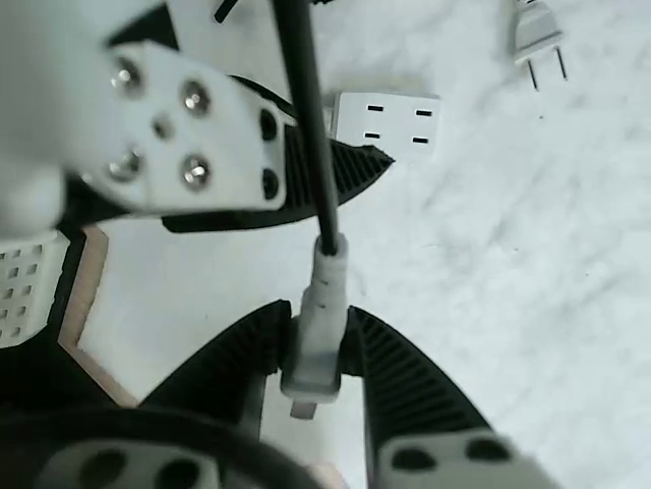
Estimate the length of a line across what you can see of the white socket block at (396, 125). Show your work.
Physical span ≈ 5.0 cm
Edges: (333, 122), (438, 128)
Span in the image = √((438 - 333)² + (128 - 122)²) = 105 px
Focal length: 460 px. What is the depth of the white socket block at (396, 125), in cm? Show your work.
Depth = focal length · physical span / span in the image = 460 · 5.0 / 105 = 21.9 cm
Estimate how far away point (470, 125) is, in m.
0.218
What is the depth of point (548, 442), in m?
0.253
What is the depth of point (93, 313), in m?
0.242
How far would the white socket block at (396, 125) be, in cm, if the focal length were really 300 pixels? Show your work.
Depth = focal length · physical span / span in the image = 300 · 5.0 / 105 = 14.3 cm
